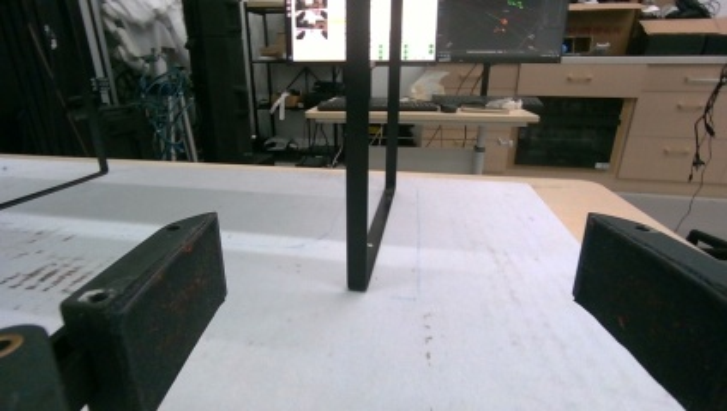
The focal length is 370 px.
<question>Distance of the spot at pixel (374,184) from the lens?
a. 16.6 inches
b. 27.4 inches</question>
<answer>a</answer>
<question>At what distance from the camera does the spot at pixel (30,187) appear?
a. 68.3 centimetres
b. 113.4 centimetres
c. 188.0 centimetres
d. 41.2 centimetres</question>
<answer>d</answer>
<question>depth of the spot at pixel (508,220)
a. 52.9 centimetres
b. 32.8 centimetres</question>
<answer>b</answer>
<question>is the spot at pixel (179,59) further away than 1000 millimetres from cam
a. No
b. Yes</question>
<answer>b</answer>
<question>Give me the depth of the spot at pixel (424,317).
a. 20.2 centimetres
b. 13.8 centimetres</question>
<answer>a</answer>
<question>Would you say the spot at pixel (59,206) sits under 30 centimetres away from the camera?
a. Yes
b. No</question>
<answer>b</answer>
